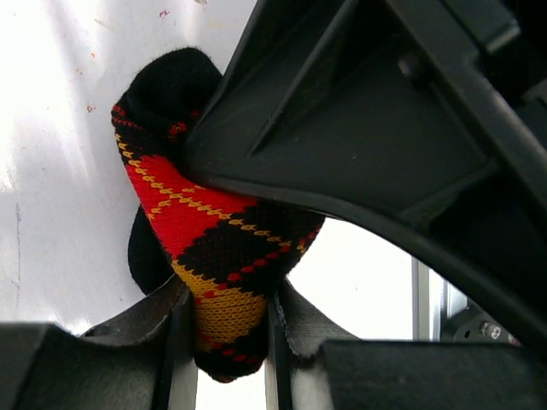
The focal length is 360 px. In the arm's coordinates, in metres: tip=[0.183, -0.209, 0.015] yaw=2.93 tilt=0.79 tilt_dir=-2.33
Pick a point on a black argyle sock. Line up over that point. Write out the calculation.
Black argyle sock: at (206, 244)
Spot straight below the gripper: (224, 257)
Error right in the image: about -0.026 m
Error up in the image: about 0.022 m
Image right, in the arm's axes = (cos(yaw), sin(yaw)) = (cos(2.93), sin(2.93)) = (-0.978, 0.210)
Image up, in the arm's axes = (-sin(yaw), cos(yaw)) = (-0.210, -0.978)
Move = error right * image right + error up * image up = -0.026 * (-0.978, 0.210) + 0.022 * (-0.210, -0.978) = (0.021, -0.027) m
Goal = tip + move = (0.183, -0.209) + (0.021, -0.027) = (0.204, -0.236) m
Distance to move = sqrt(0.021^2 + (-0.027)^2) = 0.034 m
Lined up before moving (within 0.02 m)? 0.034 >= 0.02, so no
